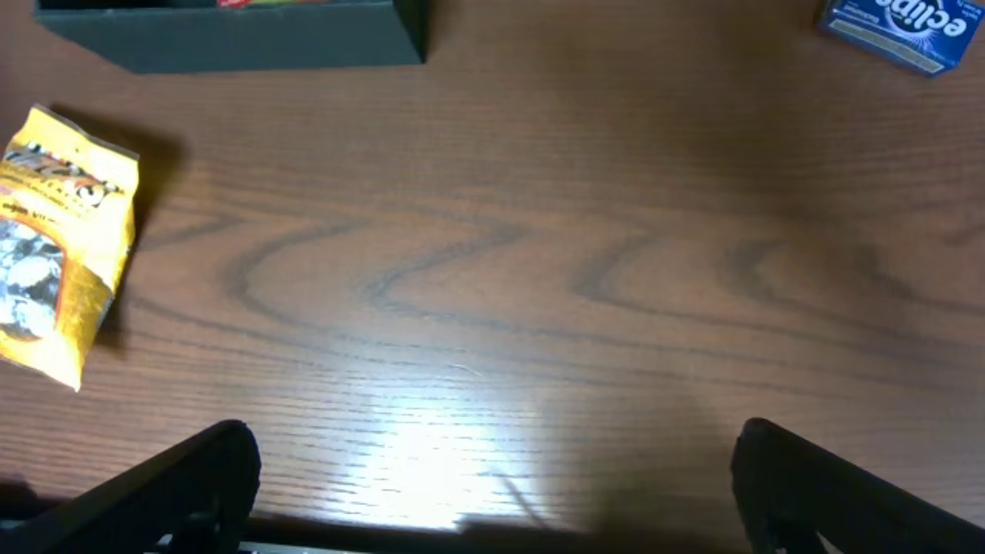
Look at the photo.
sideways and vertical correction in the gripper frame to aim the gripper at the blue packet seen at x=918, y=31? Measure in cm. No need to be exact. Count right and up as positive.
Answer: [+24, +8]
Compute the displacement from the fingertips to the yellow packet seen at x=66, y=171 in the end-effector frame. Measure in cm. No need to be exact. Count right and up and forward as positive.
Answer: [-27, +0, +24]
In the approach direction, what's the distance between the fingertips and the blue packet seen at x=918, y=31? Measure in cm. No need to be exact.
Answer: 25
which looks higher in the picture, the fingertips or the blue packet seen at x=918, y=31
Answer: the blue packet seen at x=918, y=31
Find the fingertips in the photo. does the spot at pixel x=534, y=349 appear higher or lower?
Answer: higher
